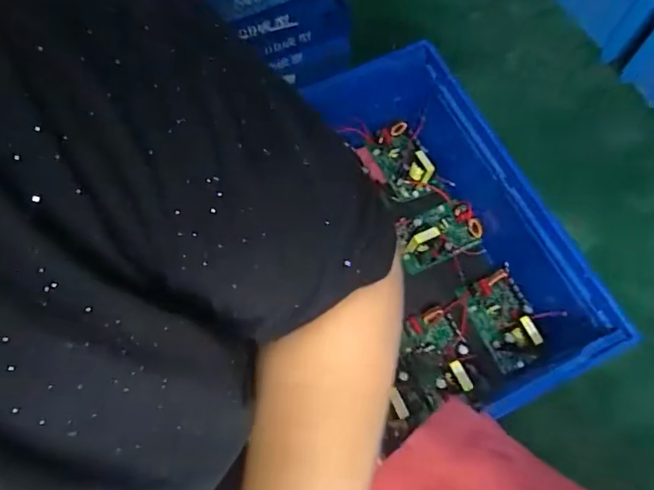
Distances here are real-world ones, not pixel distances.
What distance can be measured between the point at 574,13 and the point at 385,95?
2.492 feet

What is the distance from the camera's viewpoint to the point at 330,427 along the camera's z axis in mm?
262

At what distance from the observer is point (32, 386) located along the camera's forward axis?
152mm

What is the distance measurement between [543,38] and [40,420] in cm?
147.6

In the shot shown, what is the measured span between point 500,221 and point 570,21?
2.584 ft

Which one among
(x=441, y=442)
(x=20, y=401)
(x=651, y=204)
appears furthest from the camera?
(x=651, y=204)

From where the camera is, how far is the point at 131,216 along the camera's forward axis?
0.152 m

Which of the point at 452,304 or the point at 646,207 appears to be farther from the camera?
the point at 646,207

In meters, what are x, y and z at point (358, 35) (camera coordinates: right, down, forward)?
(0.102, -0.675, 1.561)

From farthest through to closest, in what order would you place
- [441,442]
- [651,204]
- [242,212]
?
[651,204]
[441,442]
[242,212]

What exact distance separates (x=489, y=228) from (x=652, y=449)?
51.2 centimetres

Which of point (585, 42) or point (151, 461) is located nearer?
point (151, 461)

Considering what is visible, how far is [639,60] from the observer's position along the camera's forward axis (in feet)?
3.795

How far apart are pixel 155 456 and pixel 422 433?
33.8 centimetres

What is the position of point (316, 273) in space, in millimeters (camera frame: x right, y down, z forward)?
(-5, 13, 233)

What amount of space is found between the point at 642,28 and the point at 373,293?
121.0 cm

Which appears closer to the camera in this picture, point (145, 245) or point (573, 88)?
point (145, 245)

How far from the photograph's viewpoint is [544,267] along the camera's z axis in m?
0.780

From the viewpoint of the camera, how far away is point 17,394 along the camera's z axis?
0.493 feet

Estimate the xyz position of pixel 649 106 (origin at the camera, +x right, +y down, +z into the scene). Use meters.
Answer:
(0.796, -0.342, 1.197)

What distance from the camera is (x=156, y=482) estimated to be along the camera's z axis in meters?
0.202

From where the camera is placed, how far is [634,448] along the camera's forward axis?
0.872 meters

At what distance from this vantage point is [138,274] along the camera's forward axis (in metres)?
0.161
